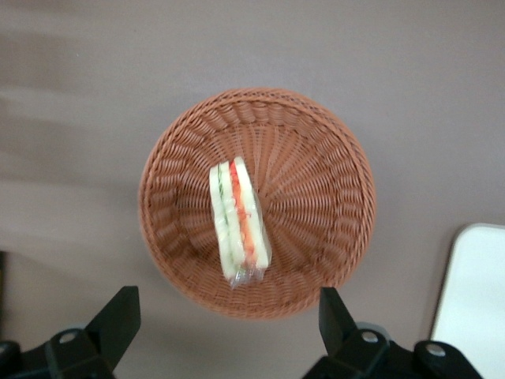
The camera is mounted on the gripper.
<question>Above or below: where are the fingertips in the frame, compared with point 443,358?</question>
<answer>Above.</answer>
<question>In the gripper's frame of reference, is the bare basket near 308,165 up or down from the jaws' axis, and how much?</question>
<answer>Up 1.9 inches.</answer>
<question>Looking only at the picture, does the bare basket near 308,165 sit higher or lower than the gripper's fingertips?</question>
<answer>Higher.</answer>
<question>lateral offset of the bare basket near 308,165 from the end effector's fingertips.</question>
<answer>Right 3.3 inches.</answer>
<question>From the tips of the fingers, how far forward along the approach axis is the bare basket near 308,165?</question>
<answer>10.1 inches.</answer>
